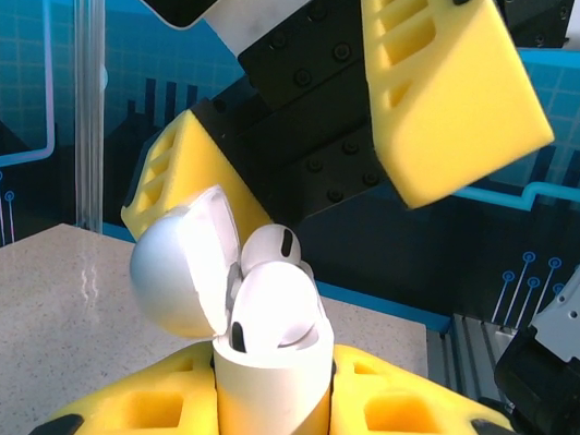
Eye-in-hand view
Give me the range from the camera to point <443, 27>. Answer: 8.0 centimeters
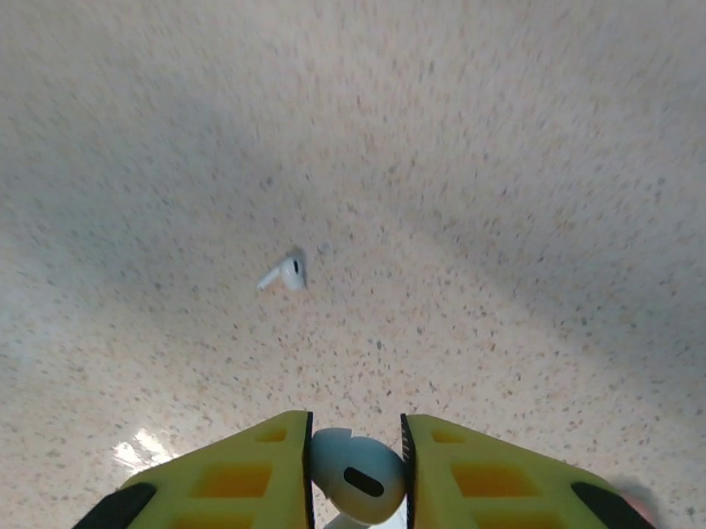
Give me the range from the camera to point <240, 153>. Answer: 32.3 centimeters
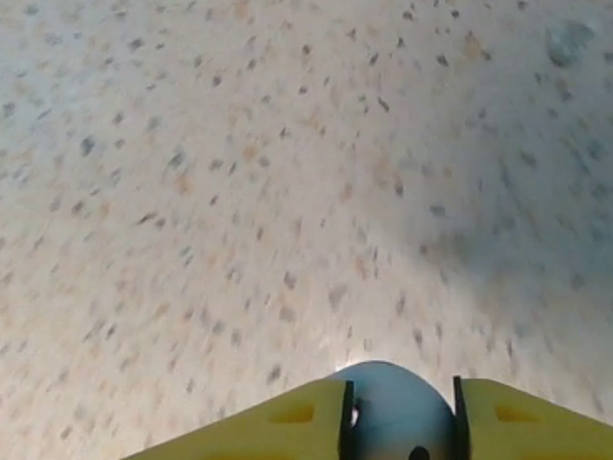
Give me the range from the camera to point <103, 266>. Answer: 17.0 centimeters
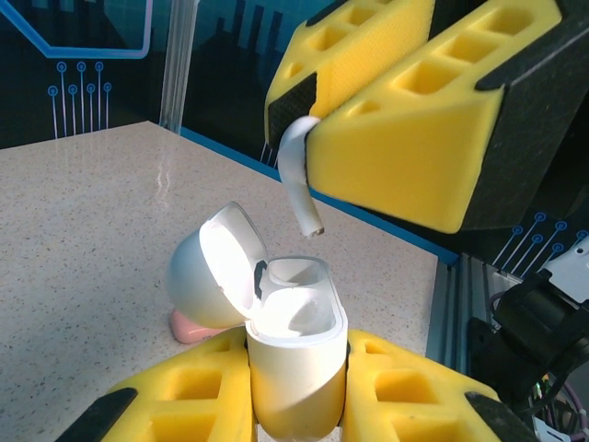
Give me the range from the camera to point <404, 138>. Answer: 7.3 centimeters
